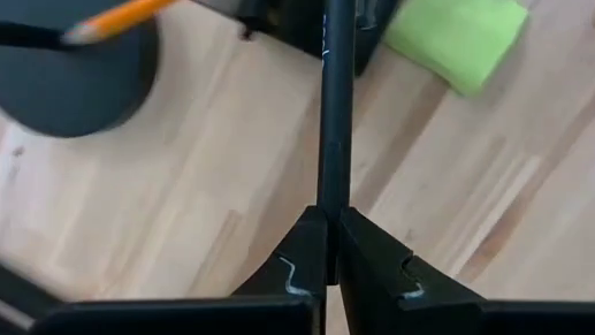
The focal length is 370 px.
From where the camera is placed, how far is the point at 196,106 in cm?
30.4

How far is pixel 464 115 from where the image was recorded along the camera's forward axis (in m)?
0.273

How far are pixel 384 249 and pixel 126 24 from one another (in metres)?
0.140

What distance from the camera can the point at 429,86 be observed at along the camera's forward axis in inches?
10.70

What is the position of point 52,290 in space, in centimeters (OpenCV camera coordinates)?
(-24.0, 12.1, 37.0)

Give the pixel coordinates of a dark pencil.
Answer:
(334, 89)

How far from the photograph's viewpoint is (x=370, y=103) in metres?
0.282

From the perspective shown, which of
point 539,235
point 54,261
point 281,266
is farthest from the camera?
point 54,261

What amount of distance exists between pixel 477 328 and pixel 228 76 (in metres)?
0.282

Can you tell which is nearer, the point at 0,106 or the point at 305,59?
the point at 305,59

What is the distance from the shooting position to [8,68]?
296 millimetres

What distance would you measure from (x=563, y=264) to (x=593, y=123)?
0.110 meters

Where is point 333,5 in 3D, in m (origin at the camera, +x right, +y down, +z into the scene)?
(0.010, -0.045, 0.101)

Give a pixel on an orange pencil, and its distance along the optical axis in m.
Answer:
[154,0], 0.164 m

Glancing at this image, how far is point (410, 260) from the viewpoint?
7.1 cm

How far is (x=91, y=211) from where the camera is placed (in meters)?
0.342

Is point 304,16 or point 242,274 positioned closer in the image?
point 304,16

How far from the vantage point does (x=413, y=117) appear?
0.915 ft

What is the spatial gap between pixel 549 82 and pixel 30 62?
38.9 cm
